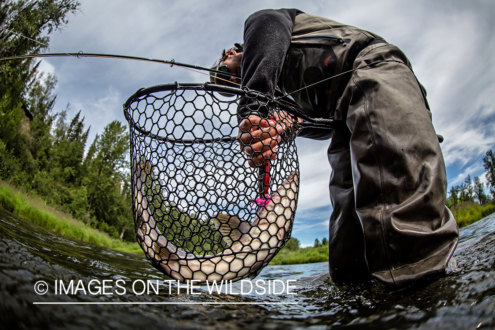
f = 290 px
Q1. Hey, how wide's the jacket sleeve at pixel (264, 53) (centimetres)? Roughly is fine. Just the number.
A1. 17

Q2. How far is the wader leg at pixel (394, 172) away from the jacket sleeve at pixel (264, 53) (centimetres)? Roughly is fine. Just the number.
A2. 67

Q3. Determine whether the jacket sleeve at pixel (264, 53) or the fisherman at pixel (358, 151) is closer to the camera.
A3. fisherman

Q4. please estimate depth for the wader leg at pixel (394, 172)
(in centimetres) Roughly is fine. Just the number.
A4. 87

